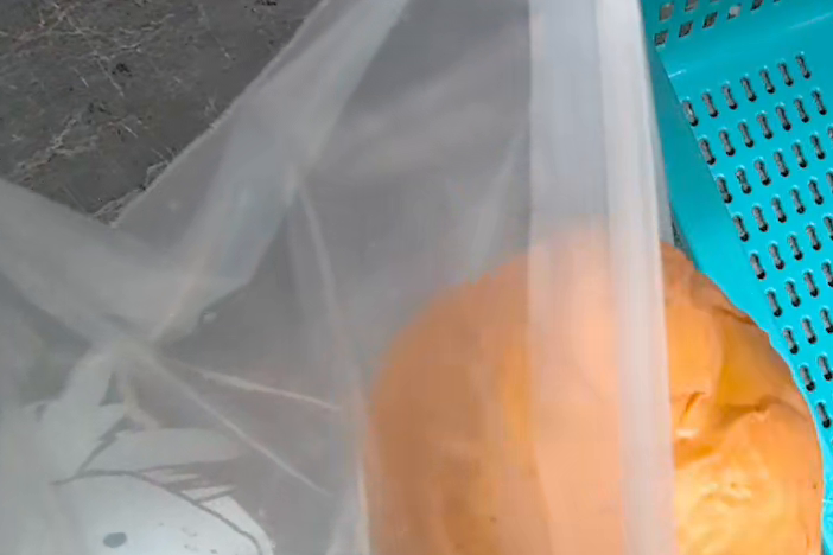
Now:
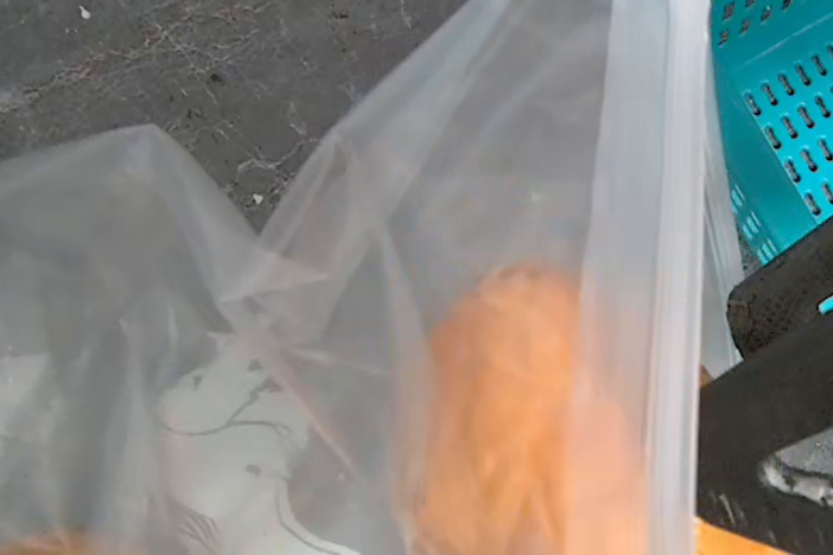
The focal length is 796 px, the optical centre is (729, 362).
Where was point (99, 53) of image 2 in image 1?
out of view
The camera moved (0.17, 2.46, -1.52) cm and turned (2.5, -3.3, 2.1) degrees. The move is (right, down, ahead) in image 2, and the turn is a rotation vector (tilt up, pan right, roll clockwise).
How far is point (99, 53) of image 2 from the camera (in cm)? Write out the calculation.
In image 1: out of view, so can't triangulate
Depth ≈ 27.0 cm
